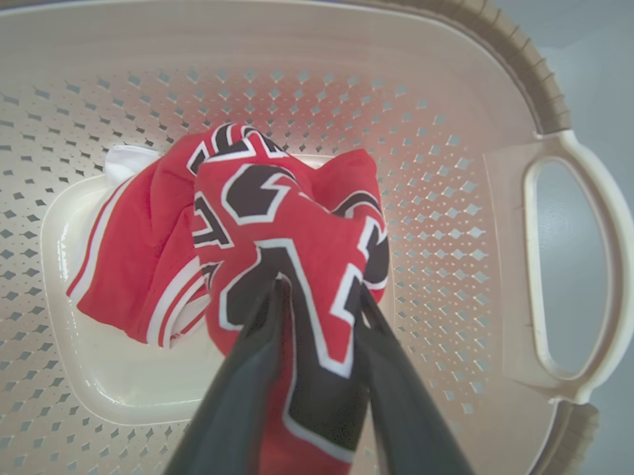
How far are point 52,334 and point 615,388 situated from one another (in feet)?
1.608

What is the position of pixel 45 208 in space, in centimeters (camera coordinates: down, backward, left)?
(-1.7, -18.9, 16.5)

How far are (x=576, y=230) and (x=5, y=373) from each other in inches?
18.07

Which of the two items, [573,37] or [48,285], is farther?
[573,37]

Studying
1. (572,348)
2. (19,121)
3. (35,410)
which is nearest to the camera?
(19,121)

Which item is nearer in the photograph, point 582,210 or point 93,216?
point 93,216

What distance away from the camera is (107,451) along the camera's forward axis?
0.192 meters

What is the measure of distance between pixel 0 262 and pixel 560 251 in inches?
17.07

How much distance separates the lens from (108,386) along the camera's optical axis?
0.687 feet

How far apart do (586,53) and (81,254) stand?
0.487m

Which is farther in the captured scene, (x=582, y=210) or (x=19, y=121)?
(x=582, y=210)

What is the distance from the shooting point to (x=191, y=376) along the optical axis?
22.0cm

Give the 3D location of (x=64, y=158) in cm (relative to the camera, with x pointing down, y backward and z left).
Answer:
(-4.2, -16.4, 13.4)

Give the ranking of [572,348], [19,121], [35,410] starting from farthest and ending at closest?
[572,348]
[35,410]
[19,121]

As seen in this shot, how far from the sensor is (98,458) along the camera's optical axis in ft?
0.615

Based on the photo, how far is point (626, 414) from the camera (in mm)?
318

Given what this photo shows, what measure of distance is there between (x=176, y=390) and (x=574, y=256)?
0.363 meters

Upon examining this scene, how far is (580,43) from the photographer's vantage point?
31.7 centimetres

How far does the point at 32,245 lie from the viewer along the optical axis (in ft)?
0.633

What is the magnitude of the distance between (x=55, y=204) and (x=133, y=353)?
4.25 inches

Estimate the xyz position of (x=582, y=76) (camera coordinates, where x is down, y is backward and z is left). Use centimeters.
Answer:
(-16.3, -31.6, -26.9)

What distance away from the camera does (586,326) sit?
0.308 meters

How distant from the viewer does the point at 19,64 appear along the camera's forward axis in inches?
3.95
